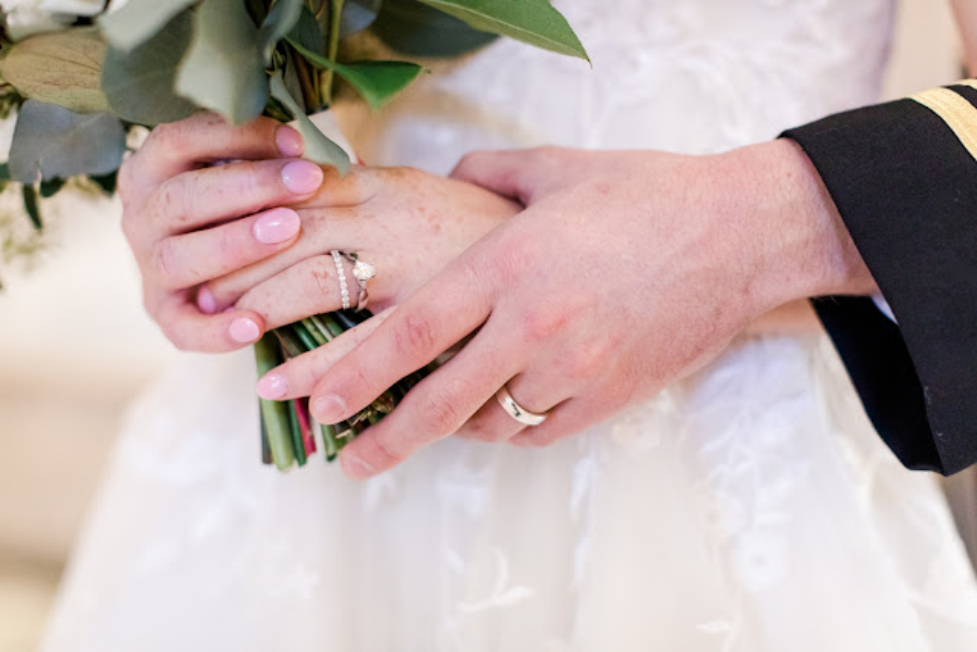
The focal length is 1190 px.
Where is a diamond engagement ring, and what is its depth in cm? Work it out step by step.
Position in the image: (341, 278)
Endpoints: (335, 249), (347, 309)
Span in pixels = sqrt((347 - 335)^2 + (309 - 249)^2) = 61 px
Actual span: about 1.9 cm
Distance = focal length * actual span / span in pixels = 1190 * 1.9 / 61 = 37.1 cm
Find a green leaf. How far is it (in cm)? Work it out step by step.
Position in the image: (370, 75)
Endpoints: (289, 41), (408, 84)
Span in pixels = sqrt((408 - 289)^2 + (84 - 41)^2) = 127 px
Actual span: about 3.5 cm
Distance = focal length * actual span / span in pixels = 1190 * 3.5 / 127 = 32.8 cm
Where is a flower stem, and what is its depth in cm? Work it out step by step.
Position in the image: (274, 406)
Endpoints: (264, 335), (284, 469)
Span in pixels = sqrt((284 - 264)^2 + (469 - 335)^2) = 135 px
Actual span: about 4.5 cm
Distance = focal length * actual span / span in pixels = 1190 * 4.5 / 135 = 39.7 cm
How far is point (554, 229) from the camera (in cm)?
34.3
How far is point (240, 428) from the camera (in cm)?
44.8
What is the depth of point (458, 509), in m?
0.410
